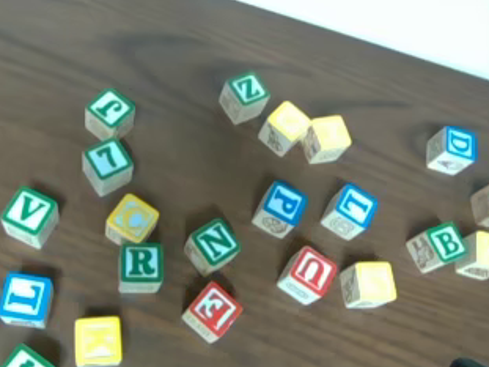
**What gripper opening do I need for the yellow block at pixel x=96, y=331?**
29mm

